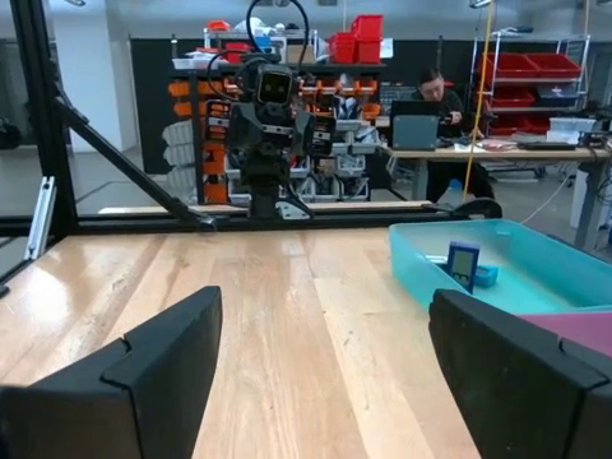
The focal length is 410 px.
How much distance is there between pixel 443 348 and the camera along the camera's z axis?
99 millimetres

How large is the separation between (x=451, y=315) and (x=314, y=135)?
0.541 meters

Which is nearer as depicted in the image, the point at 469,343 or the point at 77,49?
the point at 469,343

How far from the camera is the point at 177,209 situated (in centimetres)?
73.0

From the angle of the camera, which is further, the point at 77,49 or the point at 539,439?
the point at 77,49

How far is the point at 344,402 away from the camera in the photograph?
1.125 ft

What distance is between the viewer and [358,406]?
33.9 centimetres

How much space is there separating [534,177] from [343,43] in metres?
3.007

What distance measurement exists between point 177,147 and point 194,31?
191.5 centimetres

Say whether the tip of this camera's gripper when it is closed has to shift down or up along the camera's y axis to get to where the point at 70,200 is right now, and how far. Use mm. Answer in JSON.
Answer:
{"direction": "up", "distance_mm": 70}

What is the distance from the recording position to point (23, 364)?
1.228 ft

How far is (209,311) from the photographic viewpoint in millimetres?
92

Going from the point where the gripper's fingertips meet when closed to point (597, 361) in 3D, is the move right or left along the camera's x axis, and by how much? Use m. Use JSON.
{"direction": "right", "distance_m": 0.042}

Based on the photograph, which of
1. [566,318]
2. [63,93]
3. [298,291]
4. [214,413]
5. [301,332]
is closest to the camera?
[214,413]

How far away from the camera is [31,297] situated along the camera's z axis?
497mm

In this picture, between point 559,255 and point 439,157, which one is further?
point 439,157

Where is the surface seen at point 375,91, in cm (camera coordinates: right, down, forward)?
(40.1, -80.4, 244.6)

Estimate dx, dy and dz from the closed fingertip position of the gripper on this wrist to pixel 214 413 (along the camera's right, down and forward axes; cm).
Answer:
(-7.7, 12.8, 21.6)

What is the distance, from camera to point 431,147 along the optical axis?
2367 mm

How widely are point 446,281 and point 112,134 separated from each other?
494.3cm

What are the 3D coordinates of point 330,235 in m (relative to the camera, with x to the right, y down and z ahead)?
(0.042, 0.010, 0.726)

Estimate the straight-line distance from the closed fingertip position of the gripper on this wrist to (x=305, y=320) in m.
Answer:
0.360

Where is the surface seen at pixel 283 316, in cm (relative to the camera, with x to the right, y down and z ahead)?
(-2.6, 9.9, 46.8)

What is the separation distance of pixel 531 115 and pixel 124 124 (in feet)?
13.269

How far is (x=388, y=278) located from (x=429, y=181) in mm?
2560

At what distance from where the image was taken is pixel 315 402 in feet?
1.121

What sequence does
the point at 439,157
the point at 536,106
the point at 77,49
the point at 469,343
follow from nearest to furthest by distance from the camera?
the point at 469,343
the point at 439,157
the point at 536,106
the point at 77,49
